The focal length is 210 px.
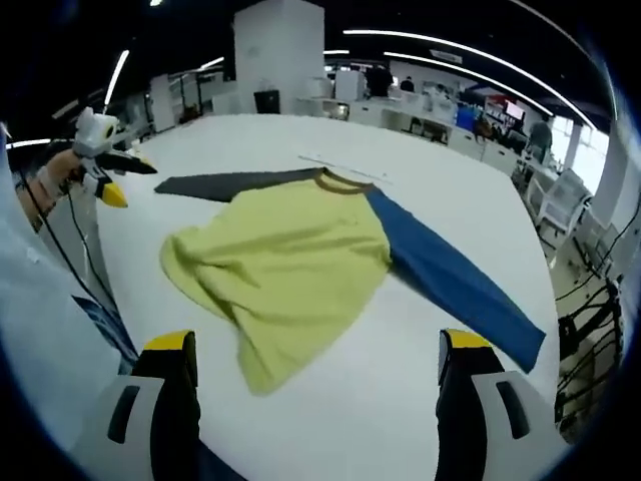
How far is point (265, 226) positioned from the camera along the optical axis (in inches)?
12.97

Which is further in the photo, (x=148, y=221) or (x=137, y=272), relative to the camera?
(x=148, y=221)

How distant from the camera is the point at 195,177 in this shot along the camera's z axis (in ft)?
1.660

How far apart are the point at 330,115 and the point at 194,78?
521.0cm

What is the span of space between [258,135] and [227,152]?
21.4 cm

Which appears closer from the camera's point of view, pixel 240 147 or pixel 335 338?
pixel 335 338

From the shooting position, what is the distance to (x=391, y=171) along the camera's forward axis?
0.524 meters

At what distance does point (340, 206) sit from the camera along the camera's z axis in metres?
0.384

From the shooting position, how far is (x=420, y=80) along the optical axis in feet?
14.645

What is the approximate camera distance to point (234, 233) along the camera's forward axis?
300mm

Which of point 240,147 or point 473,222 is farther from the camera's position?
point 240,147

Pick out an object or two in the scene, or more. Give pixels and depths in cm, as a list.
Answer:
- thin pale strip [341,165]: 53.8 cm
- blue sleeve [451,280]: 25.8 cm
- grey sleeve [230,184]: 46.1 cm

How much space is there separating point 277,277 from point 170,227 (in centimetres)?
26.1

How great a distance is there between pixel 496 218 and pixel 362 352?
18.50 inches

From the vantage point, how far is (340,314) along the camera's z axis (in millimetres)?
228

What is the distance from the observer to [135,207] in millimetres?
415

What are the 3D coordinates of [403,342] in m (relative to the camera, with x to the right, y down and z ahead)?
(0.095, 0.112, 0.201)

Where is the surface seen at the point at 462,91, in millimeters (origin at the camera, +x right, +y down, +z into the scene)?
(4010, -4114, 3705)
